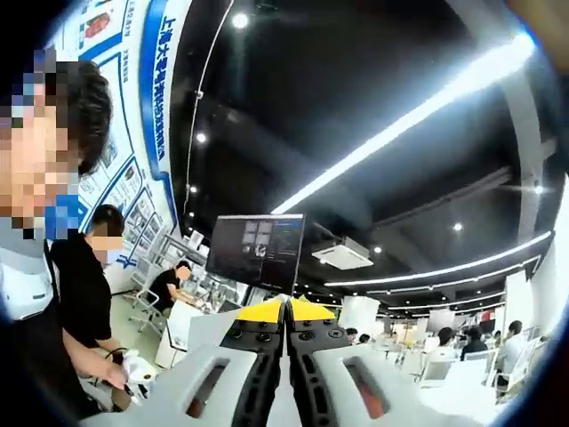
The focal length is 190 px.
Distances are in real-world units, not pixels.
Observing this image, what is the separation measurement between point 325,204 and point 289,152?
1047 mm

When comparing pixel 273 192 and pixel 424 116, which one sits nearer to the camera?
pixel 424 116

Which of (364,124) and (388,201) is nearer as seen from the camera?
(364,124)

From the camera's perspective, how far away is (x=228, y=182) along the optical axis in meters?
3.27

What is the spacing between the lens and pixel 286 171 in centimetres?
264.2

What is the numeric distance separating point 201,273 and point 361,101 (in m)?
4.98

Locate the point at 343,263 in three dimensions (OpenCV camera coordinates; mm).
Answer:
(1206, 990, 3657)

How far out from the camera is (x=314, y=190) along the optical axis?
2204mm

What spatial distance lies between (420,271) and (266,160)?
161.94 inches

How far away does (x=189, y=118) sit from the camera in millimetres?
2153

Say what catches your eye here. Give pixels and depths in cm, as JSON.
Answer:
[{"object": "hanging monitor", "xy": [258, 249], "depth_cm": 88.2}]

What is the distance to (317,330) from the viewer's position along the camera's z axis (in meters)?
0.07

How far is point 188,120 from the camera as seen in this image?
217.6 centimetres

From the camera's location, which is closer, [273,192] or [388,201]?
[388,201]

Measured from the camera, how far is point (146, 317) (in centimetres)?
186.8

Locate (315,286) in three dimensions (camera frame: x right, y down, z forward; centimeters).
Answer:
(96.3, 226.3, 569.8)

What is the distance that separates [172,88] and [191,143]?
122.7 centimetres

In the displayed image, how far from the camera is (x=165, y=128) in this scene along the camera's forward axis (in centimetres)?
185.5
